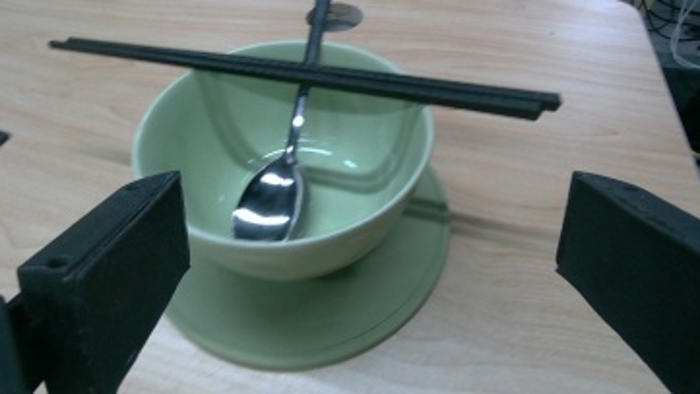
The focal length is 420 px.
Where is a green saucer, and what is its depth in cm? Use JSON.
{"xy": [272, 325], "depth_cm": 18.3}
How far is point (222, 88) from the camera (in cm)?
21.1
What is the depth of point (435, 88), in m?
0.173
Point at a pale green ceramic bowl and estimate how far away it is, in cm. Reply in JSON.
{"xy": [212, 127], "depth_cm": 21.3}
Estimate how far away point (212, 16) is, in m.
0.374
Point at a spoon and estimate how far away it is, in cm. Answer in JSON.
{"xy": [270, 204], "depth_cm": 19.1}
